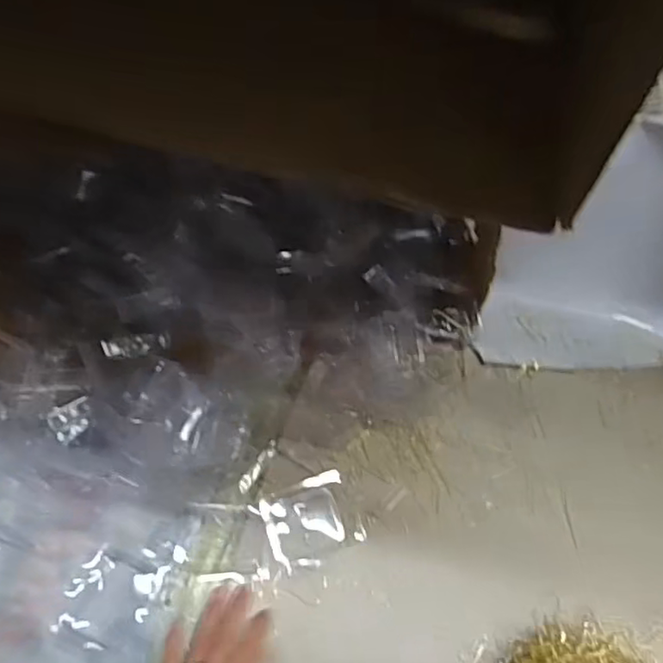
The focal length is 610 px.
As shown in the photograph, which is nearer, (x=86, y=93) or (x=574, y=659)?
(x=574, y=659)

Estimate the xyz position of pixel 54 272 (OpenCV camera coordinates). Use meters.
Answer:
(-0.285, -0.061, 0.622)

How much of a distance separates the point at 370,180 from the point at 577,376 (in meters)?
0.334

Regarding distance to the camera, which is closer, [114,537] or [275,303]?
[114,537]

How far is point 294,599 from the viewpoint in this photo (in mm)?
564

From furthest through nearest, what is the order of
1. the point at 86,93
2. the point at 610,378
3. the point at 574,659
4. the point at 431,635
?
the point at 610,378, the point at 86,93, the point at 431,635, the point at 574,659

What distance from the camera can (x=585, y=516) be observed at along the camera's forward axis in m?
0.628

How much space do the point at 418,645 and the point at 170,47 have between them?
0.643m

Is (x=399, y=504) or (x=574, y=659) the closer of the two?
(x=574, y=659)

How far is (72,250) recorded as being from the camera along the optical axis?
0.628 meters

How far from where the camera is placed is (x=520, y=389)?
71.0 centimetres

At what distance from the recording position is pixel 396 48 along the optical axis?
640mm

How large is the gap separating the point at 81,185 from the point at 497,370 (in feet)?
1.667

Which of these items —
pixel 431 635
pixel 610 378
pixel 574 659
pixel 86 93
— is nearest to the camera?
pixel 574 659

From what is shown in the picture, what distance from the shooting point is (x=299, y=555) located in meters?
0.585

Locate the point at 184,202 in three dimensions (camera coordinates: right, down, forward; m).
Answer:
(-0.161, -0.141, 0.664)

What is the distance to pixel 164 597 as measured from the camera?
555mm

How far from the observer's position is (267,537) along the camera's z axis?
23.25 inches

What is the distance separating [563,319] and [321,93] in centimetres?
39.8

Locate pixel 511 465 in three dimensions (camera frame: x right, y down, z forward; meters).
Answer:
(0.194, 0.144, 0.649)

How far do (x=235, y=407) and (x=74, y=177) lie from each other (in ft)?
0.943

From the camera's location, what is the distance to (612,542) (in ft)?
2.044

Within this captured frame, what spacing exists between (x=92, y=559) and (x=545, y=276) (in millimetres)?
589
